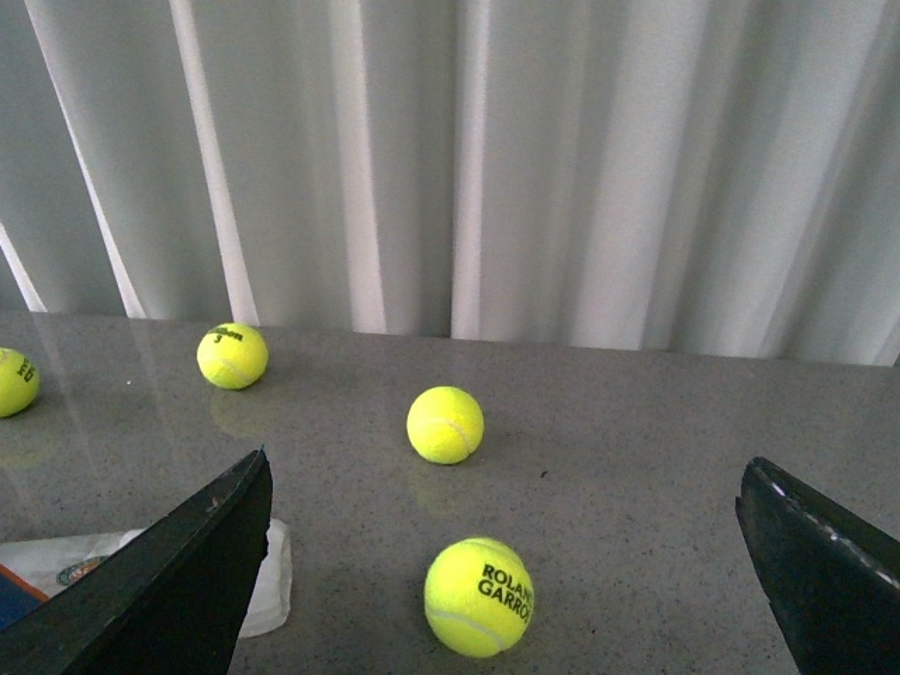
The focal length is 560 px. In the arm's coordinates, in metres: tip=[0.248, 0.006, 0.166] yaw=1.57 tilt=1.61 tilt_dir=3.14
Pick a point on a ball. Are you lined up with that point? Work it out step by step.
Ball: pixel (480, 591)
Where the gripper would land, going straight down: below the picture
Gap right in the picture ≈ 0.006 m
Gap up in the picture ≈ 0.139 m
Picture right, in the arm's axes = (cos(yaw), sin(yaw)) = (cos(1.57), sin(1.57)) = (0.001, 1.000)
Picture up, in the arm's axes = (-sin(yaw), cos(yaw)) = (-1.000, 0.001)
Move = gap right · picture right + gap up · picture up = 0.006 · (0.001, 1.000) + 0.139 · (-1.000, 0.001) = (-0.139, 0.006) m
Goal = tip + move = (0.248, 0.006) + (-0.139, 0.006) = (0.109, 0.012) m
Length of the move = √((-0.139)² + 0.006²) = 0.139 m
Lined up (within 0.02 m)? 0.139 ≥ 0.02, so no
